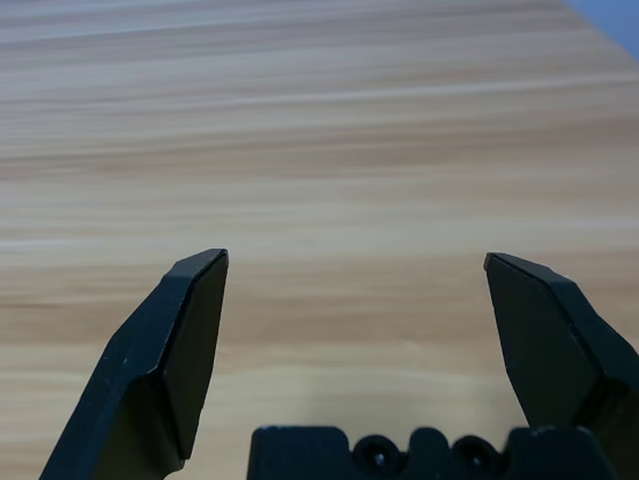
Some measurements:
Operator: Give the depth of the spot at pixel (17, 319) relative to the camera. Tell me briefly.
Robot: Estimated at 11 in.
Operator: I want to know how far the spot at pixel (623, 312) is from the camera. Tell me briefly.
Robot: 10 in or so.
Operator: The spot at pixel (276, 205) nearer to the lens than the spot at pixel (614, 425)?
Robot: no
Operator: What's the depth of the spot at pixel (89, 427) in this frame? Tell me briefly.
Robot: Its depth is about 3 in.
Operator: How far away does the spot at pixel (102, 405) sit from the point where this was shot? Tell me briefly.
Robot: Looks like 3 in.
